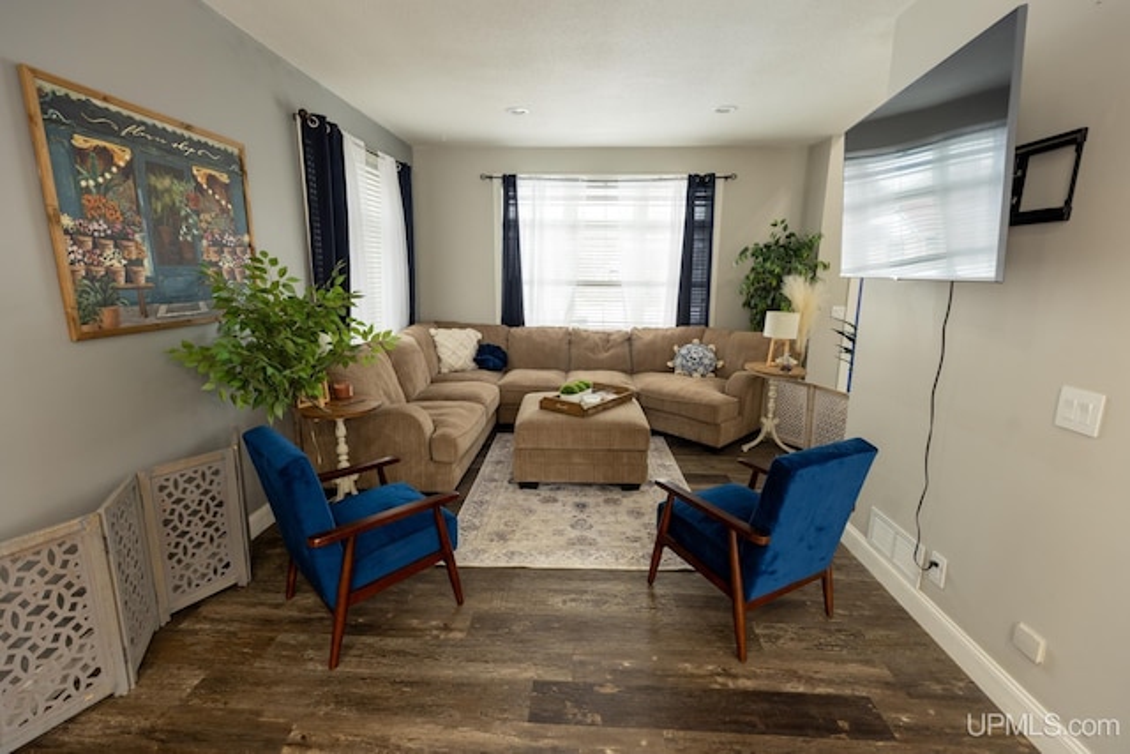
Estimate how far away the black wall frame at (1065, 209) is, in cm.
151.8
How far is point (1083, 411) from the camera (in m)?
1.414
